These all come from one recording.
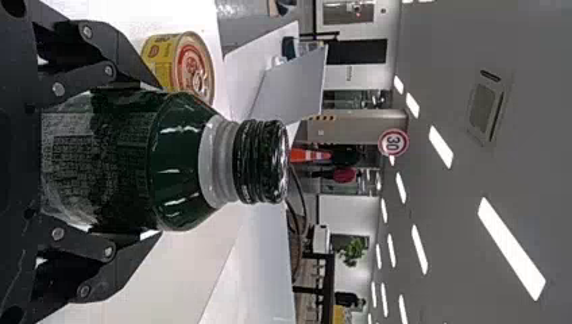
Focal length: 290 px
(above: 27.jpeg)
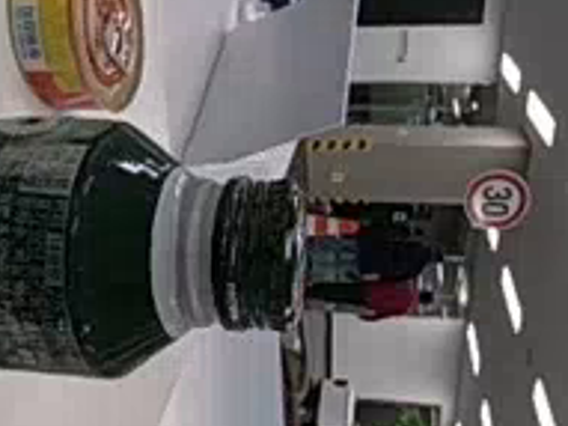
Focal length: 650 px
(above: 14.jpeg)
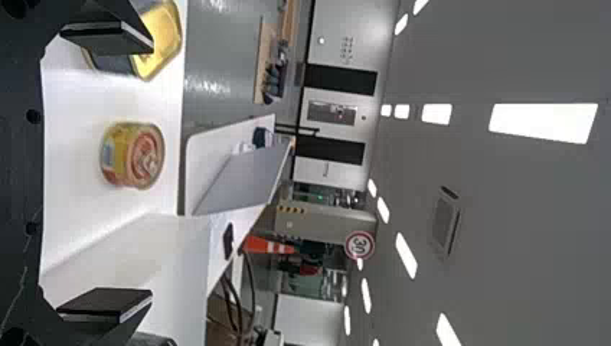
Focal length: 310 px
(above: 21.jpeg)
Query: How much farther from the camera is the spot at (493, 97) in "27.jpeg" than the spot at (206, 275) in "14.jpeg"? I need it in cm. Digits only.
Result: 331
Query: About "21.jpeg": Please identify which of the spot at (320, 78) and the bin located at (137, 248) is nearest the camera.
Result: bin located at (137, 248)
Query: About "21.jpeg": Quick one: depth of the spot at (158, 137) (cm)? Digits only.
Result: 37
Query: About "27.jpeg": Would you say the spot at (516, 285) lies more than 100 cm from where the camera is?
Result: Yes
